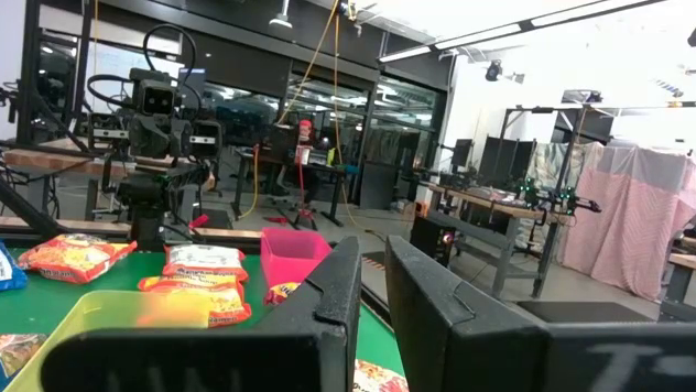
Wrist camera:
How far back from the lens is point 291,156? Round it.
About 420 cm
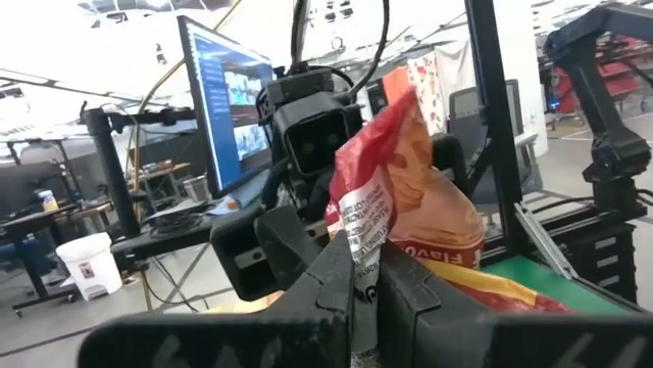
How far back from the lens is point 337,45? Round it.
About 479 cm
